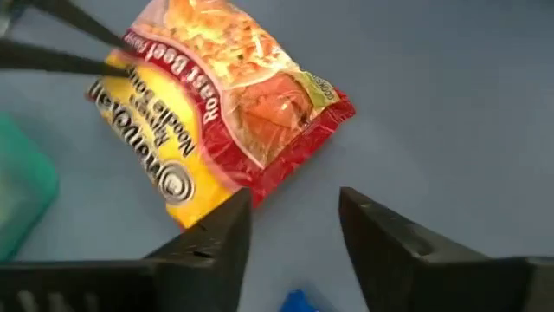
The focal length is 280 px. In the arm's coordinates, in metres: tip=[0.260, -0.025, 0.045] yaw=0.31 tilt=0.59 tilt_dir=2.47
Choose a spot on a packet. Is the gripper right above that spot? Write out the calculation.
Packet: pixel (223, 116)
Where the gripper would land: (324, 198)
Gap right in the image ≈ -0.041 m
Gap up in the image ≈ 0.039 m
Image right, in the arm's axes = (cos(yaw), sin(yaw)) = (cos(0.31), sin(0.31)) = (0.952, 0.305)
Image up, in the arm's axes = (-sin(yaw), cos(yaw)) = (-0.305, 0.952)
Move = gap right × image right + gap up × image up = -0.041 × (0.952, 0.305) + 0.039 × (-0.305, 0.952) = (-0.051, 0.025) m
Target = tip + move = (0.260, -0.025) + (-0.051, 0.025) = (0.209, 0.000) m
Distance to move = √((-0.051)² + 0.025²) = 0.057 m
Lined up (within 0.02 m)? 0.057 ≥ 0.02, so no
